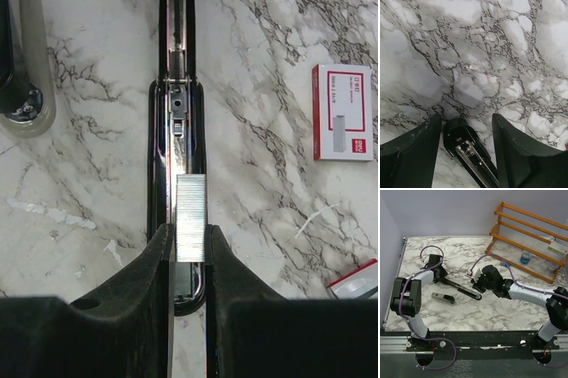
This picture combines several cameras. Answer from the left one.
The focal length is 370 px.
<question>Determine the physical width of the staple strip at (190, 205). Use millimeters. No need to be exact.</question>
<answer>Roughly 12 millimetres.</answer>
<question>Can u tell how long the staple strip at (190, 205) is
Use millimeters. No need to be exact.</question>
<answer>37 millimetres or so.</answer>
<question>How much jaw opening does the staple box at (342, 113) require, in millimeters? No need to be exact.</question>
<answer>41 millimetres, roughly.</answer>
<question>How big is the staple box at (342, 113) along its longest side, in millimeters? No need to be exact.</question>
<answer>68 millimetres, roughly.</answer>
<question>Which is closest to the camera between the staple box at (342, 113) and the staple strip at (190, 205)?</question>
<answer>I'd say the staple strip.</answer>
